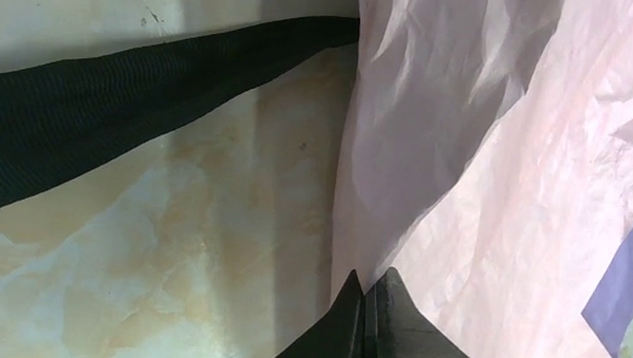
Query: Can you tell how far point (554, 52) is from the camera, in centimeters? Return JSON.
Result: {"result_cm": 20.0}
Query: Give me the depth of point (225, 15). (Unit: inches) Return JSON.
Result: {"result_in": 5.3}
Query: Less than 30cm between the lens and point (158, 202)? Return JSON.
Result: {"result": true}
